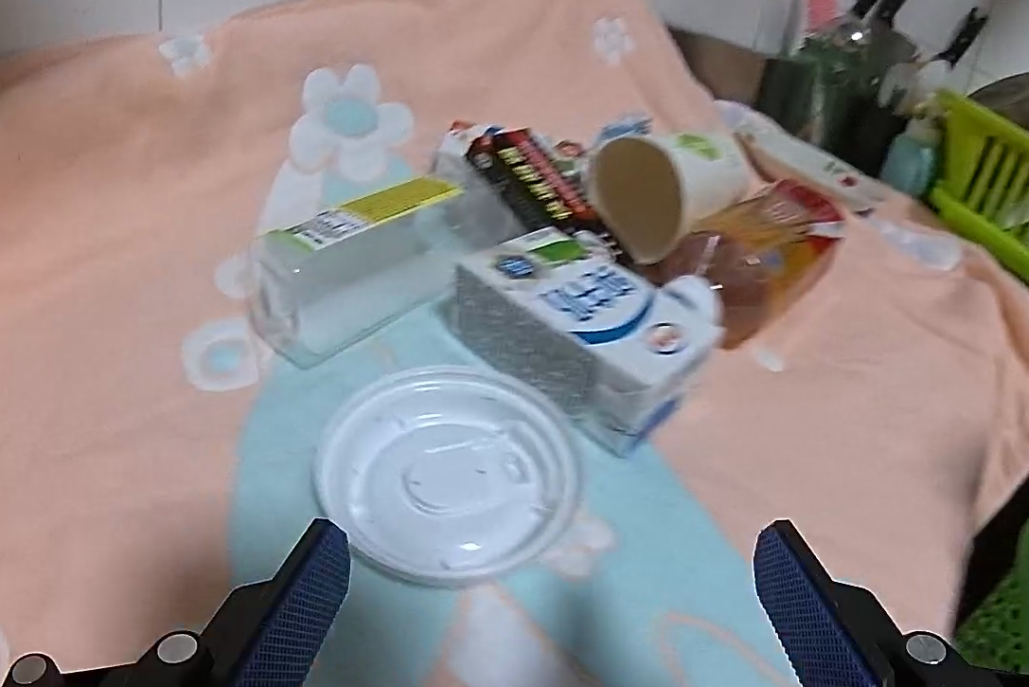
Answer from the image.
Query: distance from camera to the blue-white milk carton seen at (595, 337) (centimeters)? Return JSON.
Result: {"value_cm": 22.8}
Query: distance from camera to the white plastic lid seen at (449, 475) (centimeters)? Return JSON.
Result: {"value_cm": 21.7}
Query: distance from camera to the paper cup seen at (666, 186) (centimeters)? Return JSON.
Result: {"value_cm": 28.6}
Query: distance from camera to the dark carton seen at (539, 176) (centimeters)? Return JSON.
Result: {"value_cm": 31.0}
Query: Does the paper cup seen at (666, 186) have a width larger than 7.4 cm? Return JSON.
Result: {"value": false}
